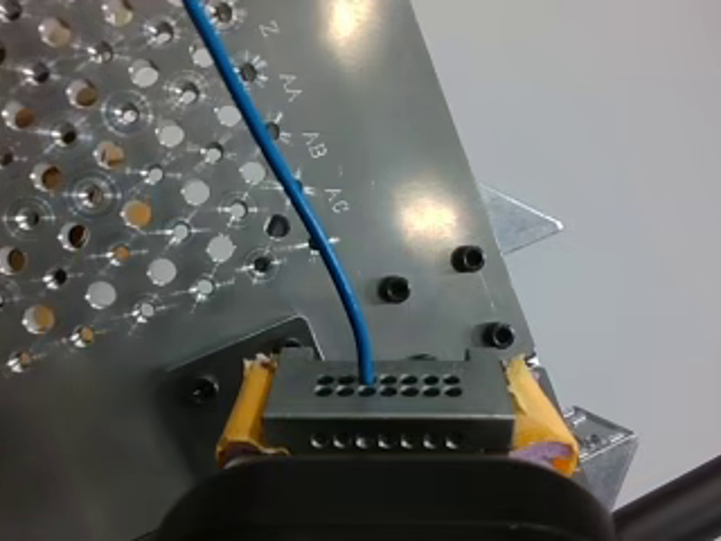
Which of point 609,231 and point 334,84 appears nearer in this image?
point 334,84

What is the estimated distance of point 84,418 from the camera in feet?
0.718

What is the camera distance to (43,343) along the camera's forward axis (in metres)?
0.216

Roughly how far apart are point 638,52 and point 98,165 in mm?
212

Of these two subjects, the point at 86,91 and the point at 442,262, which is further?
the point at 442,262

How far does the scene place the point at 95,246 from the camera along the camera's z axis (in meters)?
0.218

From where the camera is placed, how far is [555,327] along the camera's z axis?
281 mm

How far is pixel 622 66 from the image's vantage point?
276 millimetres

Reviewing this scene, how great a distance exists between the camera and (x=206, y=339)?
0.225m

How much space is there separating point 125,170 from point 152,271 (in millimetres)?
33

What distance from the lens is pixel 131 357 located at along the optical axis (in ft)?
0.726

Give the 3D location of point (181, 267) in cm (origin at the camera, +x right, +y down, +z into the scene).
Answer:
(-5.9, -0.1, 22.3)

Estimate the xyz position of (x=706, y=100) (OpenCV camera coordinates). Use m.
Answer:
(0.145, -0.071, 0.286)

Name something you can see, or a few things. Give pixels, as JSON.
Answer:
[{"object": "plug", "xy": [390, 400]}]

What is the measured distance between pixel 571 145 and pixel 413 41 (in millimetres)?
81

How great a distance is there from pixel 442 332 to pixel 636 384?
10.7 cm

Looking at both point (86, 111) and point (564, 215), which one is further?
point (564, 215)

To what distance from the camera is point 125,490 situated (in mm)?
222
